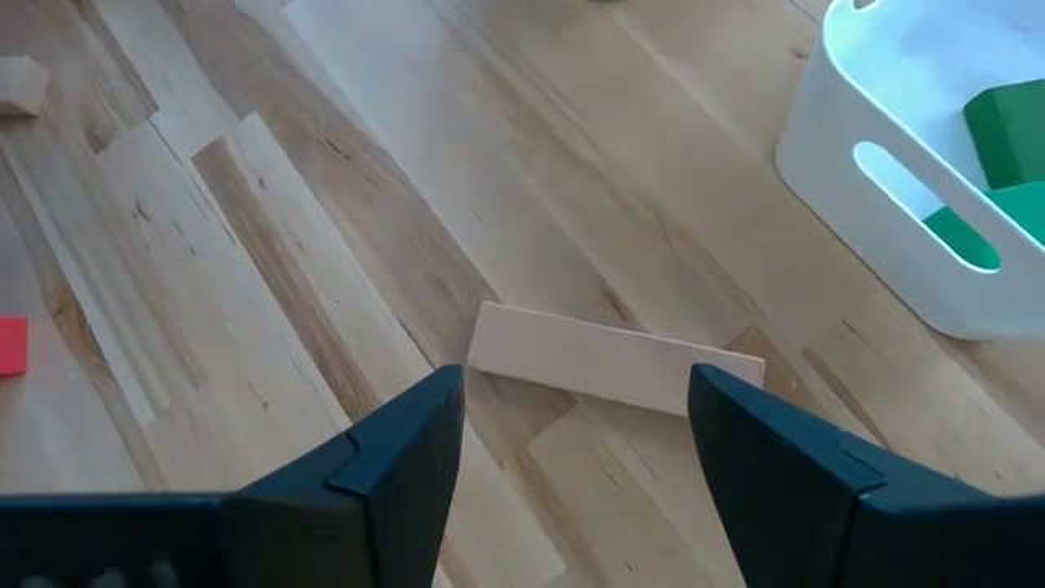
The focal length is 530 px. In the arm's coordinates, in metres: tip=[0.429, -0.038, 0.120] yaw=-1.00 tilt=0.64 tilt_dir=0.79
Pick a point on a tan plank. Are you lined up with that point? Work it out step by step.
Tan plank: pixel (585, 358)
Spot straight below the gripper: (604, 414)
Gap right in the image: about -0.008 m
Gap up in the image: about 0.024 m
Image right, in the arm's axes = (cos(yaw), sin(yaw)) = (cos(-1.00), sin(-1.00)) = (0.540, -0.841)
Image up, in the arm's axes = (-sin(yaw), cos(yaw)) = (0.841, 0.540)
Move = gap right * image right + gap up * image up = -0.008 * (0.540, -0.841) + 0.024 * (0.841, 0.540) = (0.016, 0.020) m
Target = tip + move = (0.429, -0.038) + (0.016, 0.020) = (0.445, -0.018) m
Length of the move = sqrt(0.016^2 + 0.020^2) = 0.026 m
Lined up (within 0.02 m)? 0.026 >= 0.02, so no
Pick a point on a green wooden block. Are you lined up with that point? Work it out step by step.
Green wooden block: pixel (1006, 108)
Spot straight below the gripper: (604, 414)
Gap right in the image: about 0.172 m
Gap up in the image: about 0.124 m
Image right, in the arm's axes = (cos(yaw), sin(yaw)) = (cos(-1.00), sin(-1.00)) = (0.540, -0.841)
Image up, in the arm's axes = (-sin(yaw), cos(yaw)) = (0.841, 0.540)
Move = gap right * image right + gap up * image up = 0.172 * (0.540, -0.841) + 0.124 * (0.841, 0.540) = (0.197, -0.078) m
Target = tip + move = (0.429, -0.038) + (0.197, -0.078) = (0.626, -0.116) m
Length of the move = sqrt(0.197^2 + (-0.078)^2) = 0.212 m
Lined up (within 0.02 m)? 0.212 >= 0.02, so no
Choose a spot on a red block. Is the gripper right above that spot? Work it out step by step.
Red block: pixel (12, 324)
Spot straight below the gripper: (604, 414)
Gap right in the image: about -0.296 m
Gap up in the image: about 0.045 m
Image right, in the arm's axes = (cos(yaw), sin(yaw)) = (cos(-1.00), sin(-1.00)) = (0.540, -0.841)
Image up, in the arm's axes = (-sin(yaw), cos(yaw)) = (0.841, 0.540)
Move = gap right * image right + gap up * image up = -0.296 * (0.540, -0.841) + 0.045 * (0.841, 0.540) = (-0.122, 0.273) m
Target = tip + move = (0.429, -0.038) + (-0.122, 0.273) = (0.307, 0.235) m
Length of the move = sqrt((-0.122)^2 + 0.273^2) = 0.299 m
Lined up (within 0.02 m)? 0.299 >= 0.02, so no
